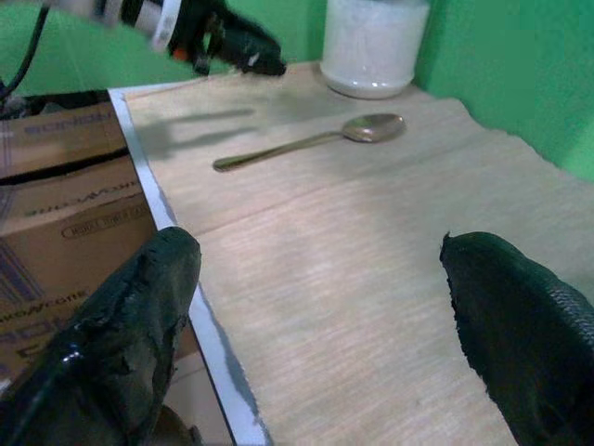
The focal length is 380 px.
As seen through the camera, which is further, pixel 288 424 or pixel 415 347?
pixel 415 347

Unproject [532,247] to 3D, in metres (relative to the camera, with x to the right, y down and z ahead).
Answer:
(0.165, 0.020, 0.260)

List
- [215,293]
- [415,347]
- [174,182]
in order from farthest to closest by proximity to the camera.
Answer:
[174,182], [215,293], [415,347]

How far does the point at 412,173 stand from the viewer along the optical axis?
0.326m

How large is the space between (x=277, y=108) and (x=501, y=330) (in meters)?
0.372

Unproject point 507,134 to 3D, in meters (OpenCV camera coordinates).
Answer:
(0.210, -0.085, 0.370)

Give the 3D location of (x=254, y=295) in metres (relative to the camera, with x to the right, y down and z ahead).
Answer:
(-0.026, 0.048, 0.235)

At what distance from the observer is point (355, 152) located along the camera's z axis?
1.148 feet

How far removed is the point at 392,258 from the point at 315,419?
11.6 cm

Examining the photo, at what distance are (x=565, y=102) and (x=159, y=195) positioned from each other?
35.3 centimetres

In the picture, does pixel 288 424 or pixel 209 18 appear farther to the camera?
pixel 209 18

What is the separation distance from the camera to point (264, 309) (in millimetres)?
228

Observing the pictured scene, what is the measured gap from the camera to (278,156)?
1.134 ft

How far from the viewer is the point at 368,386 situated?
194 millimetres

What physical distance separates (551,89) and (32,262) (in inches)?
26.17

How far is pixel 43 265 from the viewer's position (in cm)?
54.8

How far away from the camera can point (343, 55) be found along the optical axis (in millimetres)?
414

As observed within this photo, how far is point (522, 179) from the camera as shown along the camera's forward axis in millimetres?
317

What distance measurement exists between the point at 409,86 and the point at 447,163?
160 mm

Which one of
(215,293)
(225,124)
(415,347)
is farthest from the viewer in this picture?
(225,124)

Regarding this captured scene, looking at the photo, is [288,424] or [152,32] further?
[152,32]

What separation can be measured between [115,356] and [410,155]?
12.84 inches

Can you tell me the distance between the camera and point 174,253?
0.088 metres
